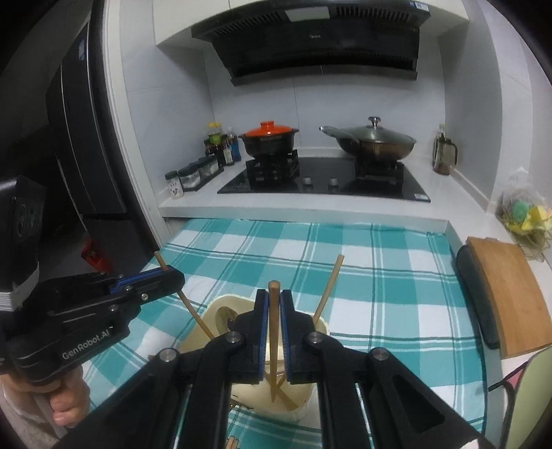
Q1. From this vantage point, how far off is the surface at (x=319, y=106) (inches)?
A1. 33.9 in

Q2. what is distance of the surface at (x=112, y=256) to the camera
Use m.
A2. 1.146 m

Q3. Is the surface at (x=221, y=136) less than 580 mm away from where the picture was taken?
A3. No

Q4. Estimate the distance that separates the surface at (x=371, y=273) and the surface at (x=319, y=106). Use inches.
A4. 33.1 in

